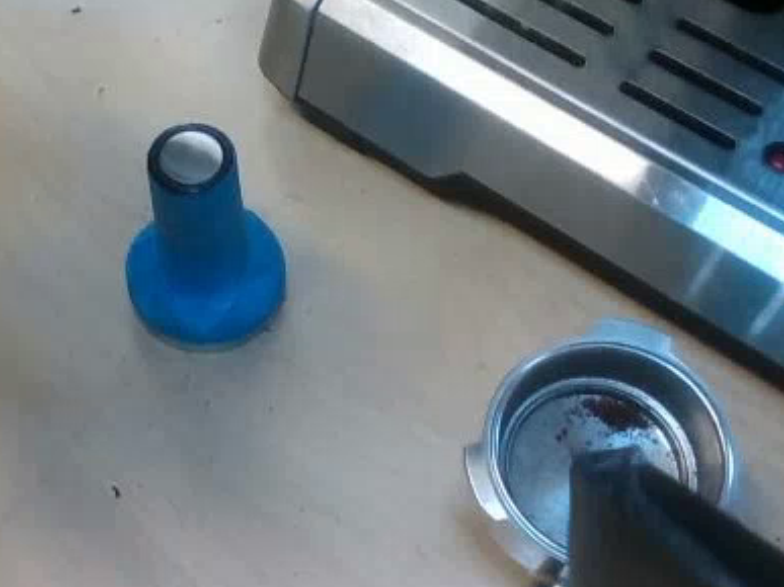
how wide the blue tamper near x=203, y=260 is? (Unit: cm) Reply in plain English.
The true width of the blue tamper near x=203, y=260 is 4.4 cm.
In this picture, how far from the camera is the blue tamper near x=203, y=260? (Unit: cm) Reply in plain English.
The blue tamper near x=203, y=260 appears at a camera distance of 36.2 cm.
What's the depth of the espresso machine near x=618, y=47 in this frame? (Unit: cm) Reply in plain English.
The camera sees the espresso machine near x=618, y=47 at a depth of 36.9 cm.
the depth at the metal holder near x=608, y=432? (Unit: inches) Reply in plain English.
The camera sees the metal holder near x=608, y=432 at a depth of 12.6 in.
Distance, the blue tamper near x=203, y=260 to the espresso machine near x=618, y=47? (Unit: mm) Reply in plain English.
Taking depth into account, the blue tamper near x=203, y=260 and the espresso machine near x=618, y=47 are 139 mm apart.
